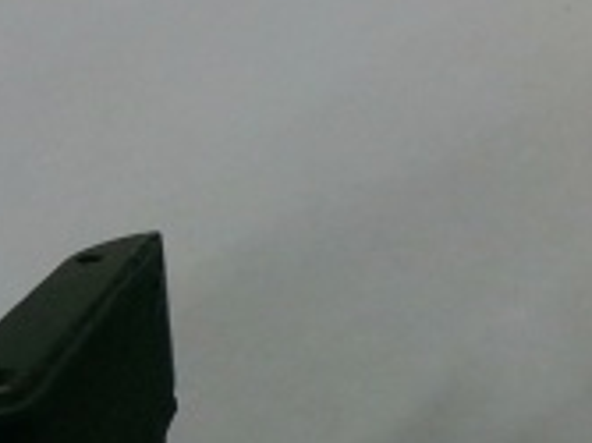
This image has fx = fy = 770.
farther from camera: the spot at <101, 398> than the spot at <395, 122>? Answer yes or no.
No.
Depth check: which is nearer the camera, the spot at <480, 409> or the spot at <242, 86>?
The spot at <480, 409> is nearer.
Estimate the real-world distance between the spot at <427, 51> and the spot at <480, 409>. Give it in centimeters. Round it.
They're about 9cm apart.
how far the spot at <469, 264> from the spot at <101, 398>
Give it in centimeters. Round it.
It's about 9cm.
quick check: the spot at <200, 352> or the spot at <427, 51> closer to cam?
The spot at <200, 352> is the nearer one.
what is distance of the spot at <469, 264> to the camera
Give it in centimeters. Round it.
15cm from the camera.
